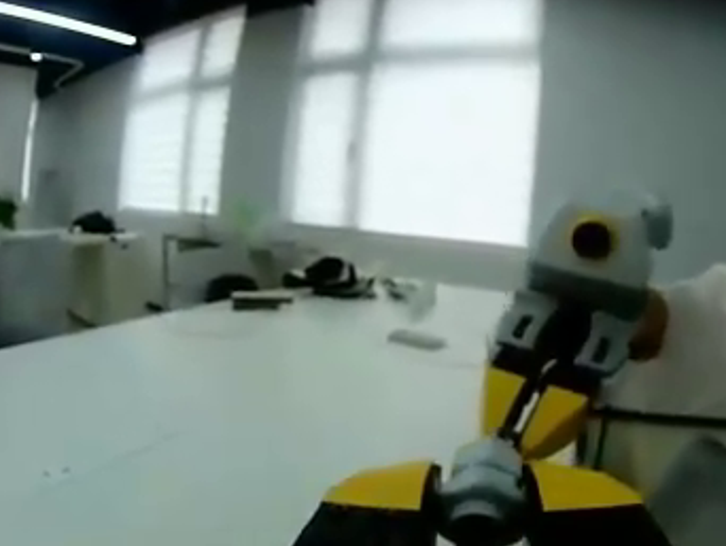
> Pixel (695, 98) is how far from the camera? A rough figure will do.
180 centimeters.
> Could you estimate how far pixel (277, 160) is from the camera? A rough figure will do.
It's about 310 centimeters away.
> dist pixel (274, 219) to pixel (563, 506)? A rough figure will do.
That's roughly 317 centimeters.
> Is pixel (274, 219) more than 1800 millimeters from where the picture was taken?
yes
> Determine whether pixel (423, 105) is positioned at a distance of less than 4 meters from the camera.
yes
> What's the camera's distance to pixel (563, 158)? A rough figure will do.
It's roughly 221 centimeters from the lens.
